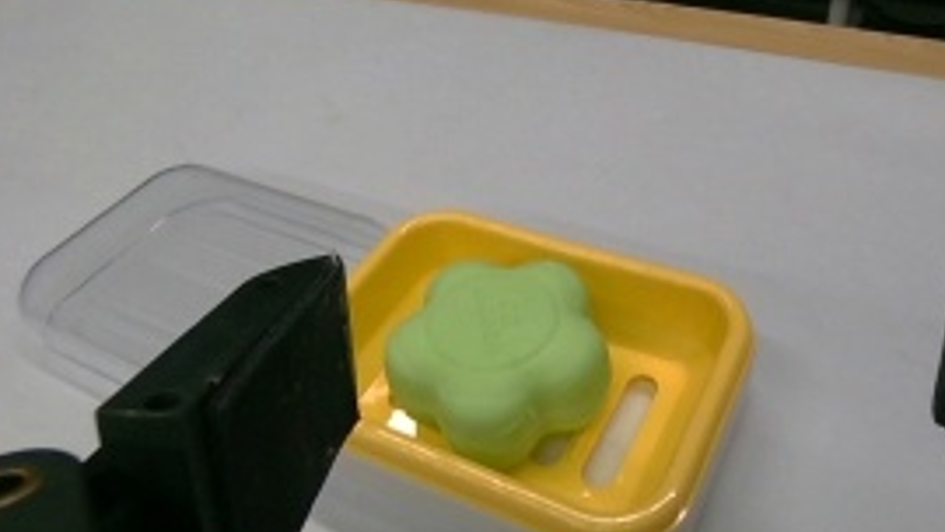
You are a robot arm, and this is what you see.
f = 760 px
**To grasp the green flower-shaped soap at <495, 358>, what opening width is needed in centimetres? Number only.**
6.0

